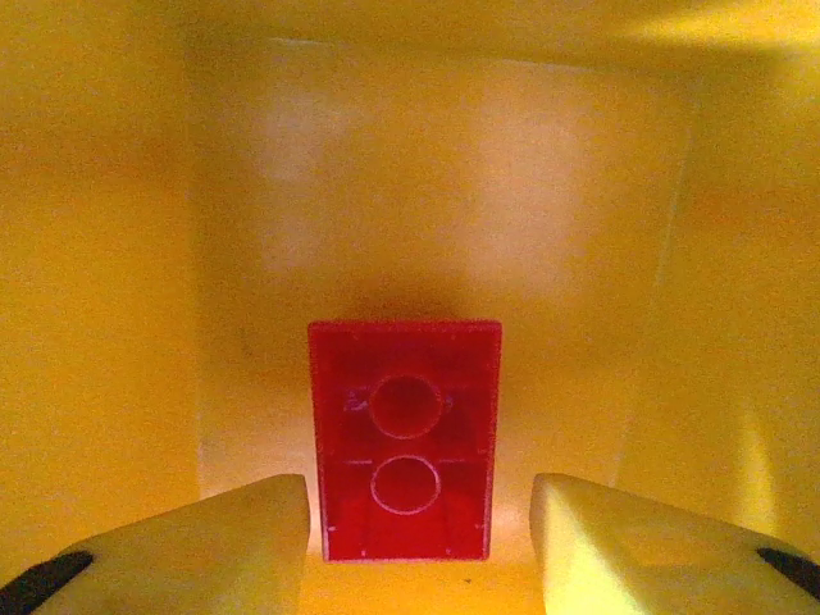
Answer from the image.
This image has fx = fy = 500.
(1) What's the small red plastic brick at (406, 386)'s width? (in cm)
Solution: 3.3 centimeters, roughly.
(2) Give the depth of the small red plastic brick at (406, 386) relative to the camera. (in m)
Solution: About 0.092 meters.
